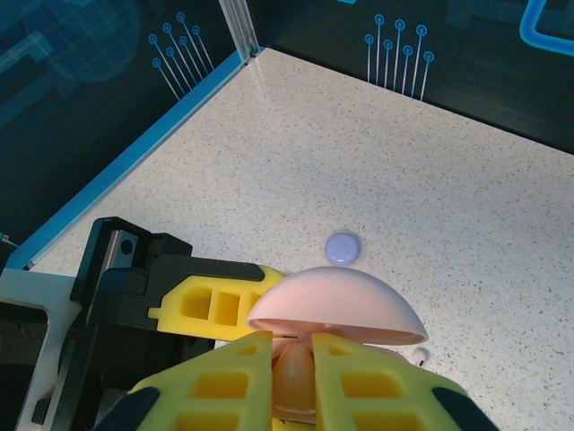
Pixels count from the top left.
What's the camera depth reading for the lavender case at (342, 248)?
The lavender case at (342, 248) sits about 49.4 centimeters away.
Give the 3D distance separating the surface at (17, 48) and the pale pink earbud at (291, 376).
It comes to 65.8 centimeters.
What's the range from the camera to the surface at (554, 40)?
That's 43.1 centimeters.
